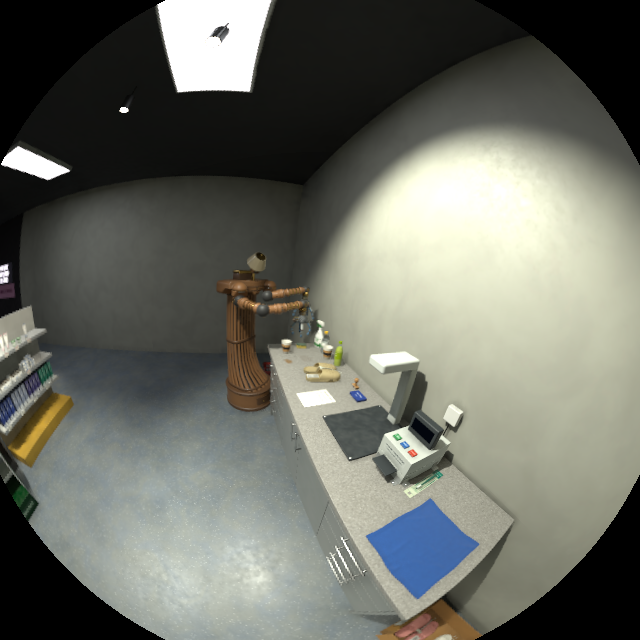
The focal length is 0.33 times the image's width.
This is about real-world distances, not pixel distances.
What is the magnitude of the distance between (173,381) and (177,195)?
3025mm

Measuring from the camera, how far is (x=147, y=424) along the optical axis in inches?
63.23

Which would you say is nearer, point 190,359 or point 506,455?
point 506,455

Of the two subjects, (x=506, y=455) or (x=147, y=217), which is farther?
(x=147, y=217)

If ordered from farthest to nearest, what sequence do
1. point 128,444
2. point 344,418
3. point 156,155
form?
point 156,155, point 128,444, point 344,418

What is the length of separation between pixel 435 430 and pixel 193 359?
3.704 m

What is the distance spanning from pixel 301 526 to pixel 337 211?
9.284ft

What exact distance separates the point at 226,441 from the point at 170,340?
2499 mm

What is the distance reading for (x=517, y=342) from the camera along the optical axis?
21.92 inches

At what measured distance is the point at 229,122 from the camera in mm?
1372

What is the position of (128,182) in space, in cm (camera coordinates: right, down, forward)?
(-343.5, -246.6, 214.5)

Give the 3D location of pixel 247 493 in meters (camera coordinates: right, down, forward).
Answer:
(-0.579, 1.387, 1.246)

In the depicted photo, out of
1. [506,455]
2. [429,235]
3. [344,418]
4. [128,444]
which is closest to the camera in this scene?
[506,455]

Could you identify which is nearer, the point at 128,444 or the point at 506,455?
the point at 506,455

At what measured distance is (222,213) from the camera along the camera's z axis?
303.7cm

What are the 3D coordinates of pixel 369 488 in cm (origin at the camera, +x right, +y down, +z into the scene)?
(20.0, 68.1, 66.1)

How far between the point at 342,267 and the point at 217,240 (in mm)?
2426

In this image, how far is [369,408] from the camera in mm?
1207

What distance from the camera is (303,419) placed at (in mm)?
1077

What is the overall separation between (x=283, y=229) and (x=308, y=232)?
782 millimetres

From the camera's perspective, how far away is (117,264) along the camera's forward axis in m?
2.514

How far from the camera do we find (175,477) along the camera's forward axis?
1.166m

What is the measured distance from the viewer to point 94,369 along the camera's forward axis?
2.050 metres
